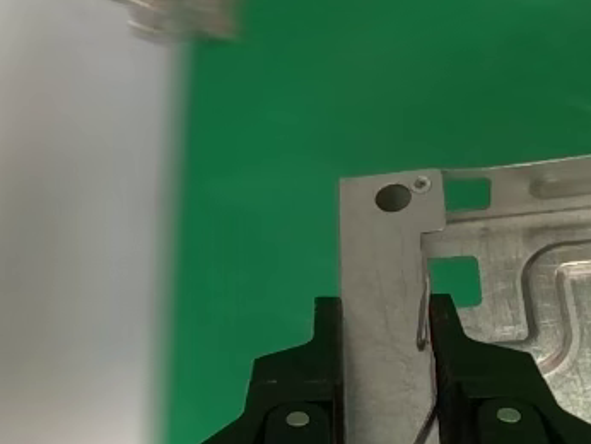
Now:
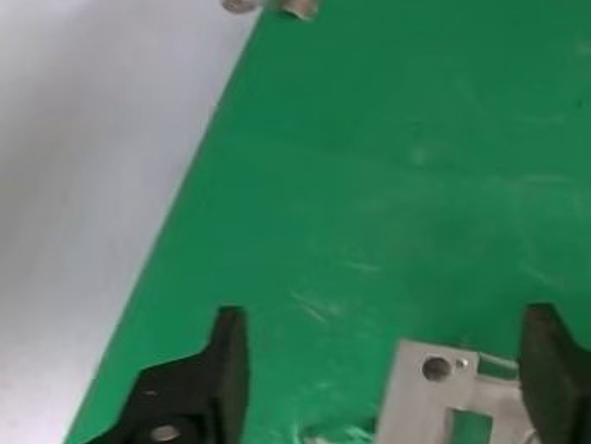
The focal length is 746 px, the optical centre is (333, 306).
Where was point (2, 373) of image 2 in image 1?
[67, 443]
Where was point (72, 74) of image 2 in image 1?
[26, 138]
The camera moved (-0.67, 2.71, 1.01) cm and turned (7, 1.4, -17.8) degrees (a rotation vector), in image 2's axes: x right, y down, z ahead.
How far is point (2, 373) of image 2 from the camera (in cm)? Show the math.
Same point in image 1: (67, 443)
Lens distortion: small
Without the rotation = (67, 443) rotated by (-7, -1.4, 17.8) degrees = (-5, 445)
Parallax in y = 445 - 373 = 72 px
Pixels from centre = 445 - 306 = 139 px
Depth = (focal length * move down - pixels from centre * move ahead) / parallax = (746 * 2.71 - 139 * 1.01) / 72 = (2021.66 - 140.39) / 72 = 1881.27 / 72 = 26.1 cm
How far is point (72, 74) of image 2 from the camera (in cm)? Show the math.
Same point in image 1: (26, 138)
Lens distortion: small
Without the rotation = (26, 138) rotated by (-7, -1.4, 17.8) degrees = (65, 143)
Parallax in y = 143 - 74 = 69 px
Pixels from centre = 143 - 306 = -163 px
Depth = (focal length * move down - pixels from centre * move ahead) / parallax = (746 * 2.71 - (-163) * 1.01) / 69 = (2021.66 - (-164.63)) / 69 = 2186.29 / 69 = 31.7 cm
